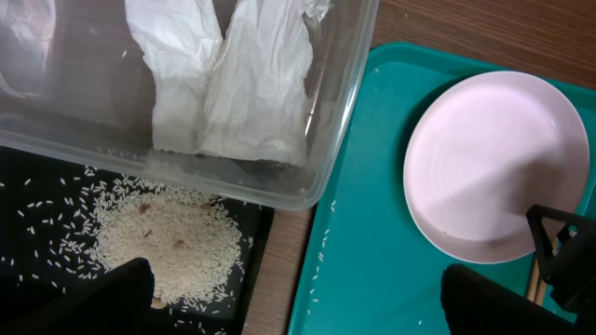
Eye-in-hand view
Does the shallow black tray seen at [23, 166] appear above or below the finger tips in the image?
In the image, the shallow black tray seen at [23, 166] is above the finger tips.
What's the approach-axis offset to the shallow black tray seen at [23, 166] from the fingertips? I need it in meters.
Still 0.179 m.
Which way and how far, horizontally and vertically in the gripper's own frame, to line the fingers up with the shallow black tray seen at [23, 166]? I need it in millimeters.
It's 254 mm to the left and 48 mm down in the gripper's frame.
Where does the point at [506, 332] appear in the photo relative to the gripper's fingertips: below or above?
The point at [506, 332] appears below the gripper's fingertips in the photo.
